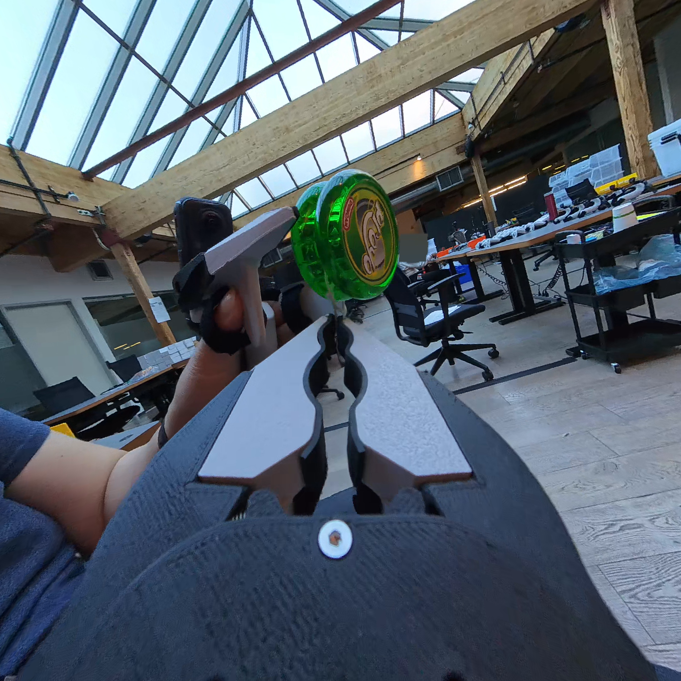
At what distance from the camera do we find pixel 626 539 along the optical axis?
0.772 meters

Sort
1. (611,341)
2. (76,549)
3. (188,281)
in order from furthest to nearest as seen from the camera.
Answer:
(611,341), (76,549), (188,281)

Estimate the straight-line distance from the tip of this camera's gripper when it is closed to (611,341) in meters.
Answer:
2.087

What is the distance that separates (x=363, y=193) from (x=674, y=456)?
1420 millimetres

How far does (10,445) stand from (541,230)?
8.189 ft

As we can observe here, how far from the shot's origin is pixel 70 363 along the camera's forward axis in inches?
183.63

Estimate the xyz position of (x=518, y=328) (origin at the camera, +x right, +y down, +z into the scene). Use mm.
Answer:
(1549, -101, 2493)

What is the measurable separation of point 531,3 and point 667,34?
12.569 ft

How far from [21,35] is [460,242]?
18.950 feet

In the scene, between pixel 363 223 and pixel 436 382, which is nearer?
pixel 436 382

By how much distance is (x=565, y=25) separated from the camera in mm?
3685

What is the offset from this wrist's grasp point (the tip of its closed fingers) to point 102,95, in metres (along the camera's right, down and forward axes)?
(-3.520, -3.619, 4.077)

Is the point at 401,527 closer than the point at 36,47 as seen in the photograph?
Yes

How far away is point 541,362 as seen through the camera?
1.799 metres

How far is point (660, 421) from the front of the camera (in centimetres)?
107.5

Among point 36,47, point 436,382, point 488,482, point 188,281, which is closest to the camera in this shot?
point 488,482

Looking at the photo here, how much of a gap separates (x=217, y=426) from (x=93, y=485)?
0.337 meters

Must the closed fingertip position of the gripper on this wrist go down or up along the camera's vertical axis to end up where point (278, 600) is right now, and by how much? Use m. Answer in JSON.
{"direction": "down", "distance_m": 0.053}

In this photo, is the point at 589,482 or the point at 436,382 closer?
the point at 436,382

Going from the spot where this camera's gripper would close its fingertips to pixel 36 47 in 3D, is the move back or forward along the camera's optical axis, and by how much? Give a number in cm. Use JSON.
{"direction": "forward", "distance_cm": 326.3}

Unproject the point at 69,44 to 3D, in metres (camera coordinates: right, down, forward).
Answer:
(-3.408, -3.725, 3.596)

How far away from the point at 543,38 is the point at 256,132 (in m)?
4.549

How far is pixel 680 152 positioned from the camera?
102.94 inches

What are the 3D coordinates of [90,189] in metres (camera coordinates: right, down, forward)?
(-3.979, -2.403, 4.550)

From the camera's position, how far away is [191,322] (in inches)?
8.90

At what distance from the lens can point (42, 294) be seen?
4595mm

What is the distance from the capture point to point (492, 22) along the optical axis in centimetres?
344.3
